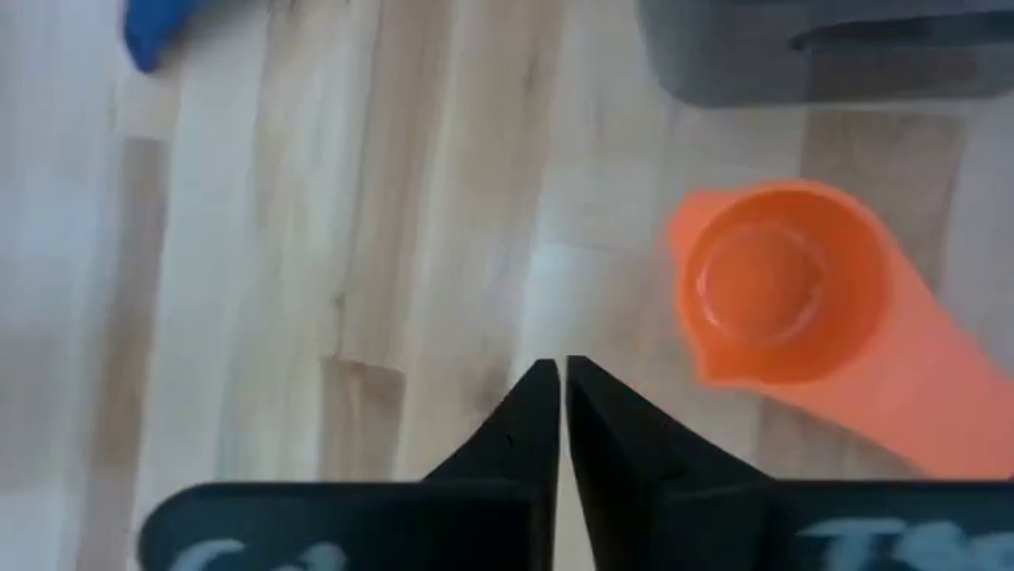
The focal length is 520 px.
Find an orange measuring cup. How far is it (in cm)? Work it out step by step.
Pixel: (815, 322)
Edges: (815, 413), (888, 232)
Size in the image = √((888 - 815)² + (413 - 232)²) = 195 px
Actual size ≈ 6.2 cm
Depth = focal length × actual size / size in the image = 520 × 6.2 / 195 = 16.5 cm
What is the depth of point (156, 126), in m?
0.237
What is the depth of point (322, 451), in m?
0.217
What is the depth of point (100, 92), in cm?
24.5
